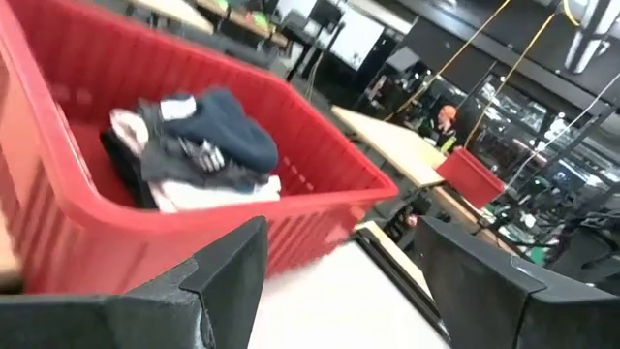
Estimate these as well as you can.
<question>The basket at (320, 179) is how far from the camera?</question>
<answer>71.4 centimeters.</answer>
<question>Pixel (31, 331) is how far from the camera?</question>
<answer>3.7 centimeters.</answer>
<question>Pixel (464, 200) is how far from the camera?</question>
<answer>221.1 centimeters.</answer>
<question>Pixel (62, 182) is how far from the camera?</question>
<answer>22.1 centimeters.</answer>
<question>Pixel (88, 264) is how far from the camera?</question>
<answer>26.5 centimeters.</answer>
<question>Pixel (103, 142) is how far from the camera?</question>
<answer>50.4 centimeters.</answer>
